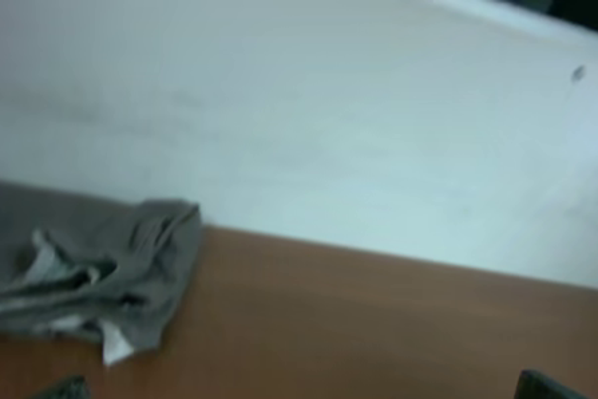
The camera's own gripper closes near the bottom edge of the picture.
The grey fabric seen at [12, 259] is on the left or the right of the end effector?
Left.

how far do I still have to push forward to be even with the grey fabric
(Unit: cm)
Around 27.9 centimeters.

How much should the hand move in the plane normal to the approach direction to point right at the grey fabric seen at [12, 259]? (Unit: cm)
Left 27.2 centimeters, down 11.8 centimeters.

